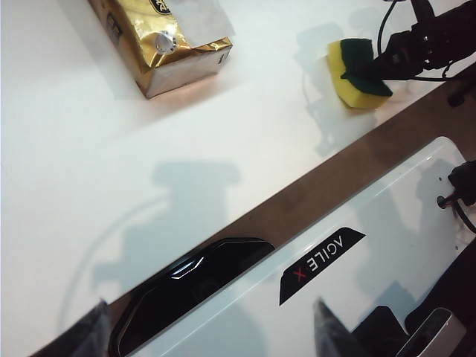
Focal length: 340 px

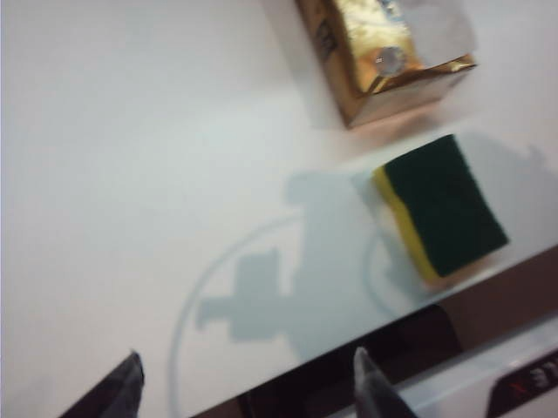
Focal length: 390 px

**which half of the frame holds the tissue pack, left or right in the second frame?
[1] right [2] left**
1

